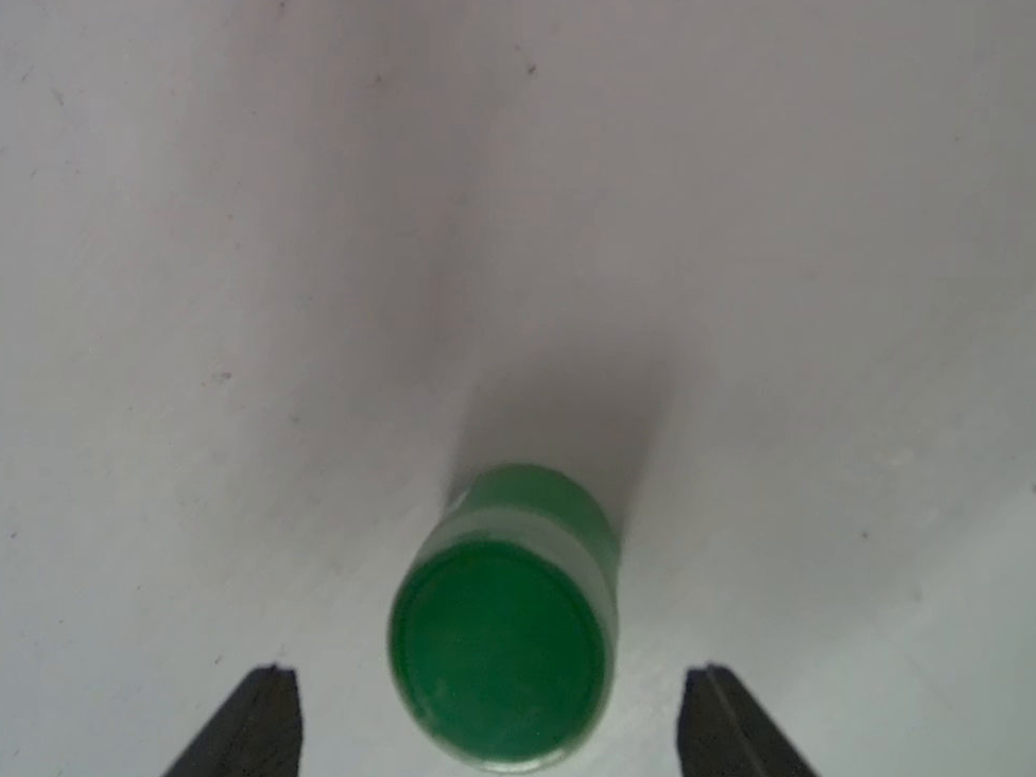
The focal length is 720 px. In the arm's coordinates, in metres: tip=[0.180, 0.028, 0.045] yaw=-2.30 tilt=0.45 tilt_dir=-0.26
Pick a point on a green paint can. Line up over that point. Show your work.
Green paint can: pixel (497, 635)
Spot straight below the gripper: (497, 672)
Gap right in the picture ≈ 0.000 m
Gap up in the picture ≈ 0.006 m
Picture right, in the arm's axes = (cos(yaw), sin(yaw)) = (cos(-2.30), sin(-2.30)) = (-0.666, -0.746)
Picture up, in the arm's axes = (-sin(yaw), cos(yaw)) = (0.746, -0.666)
Move = gap right × picture right + gap up × picture up = 0.000 × (-0.666, -0.746) + 0.006 × (0.746, -0.666) = (0.004, -0.004) m
Goal = tip + move = (0.180, 0.028) + (0.004, -0.004) = (0.184, 0.024) m
Length of the move = √(0.004² + (-0.004)²) = 0.006 m
Lined up before the move (within 0.02 m)? 0.006 < 0.02, so yes
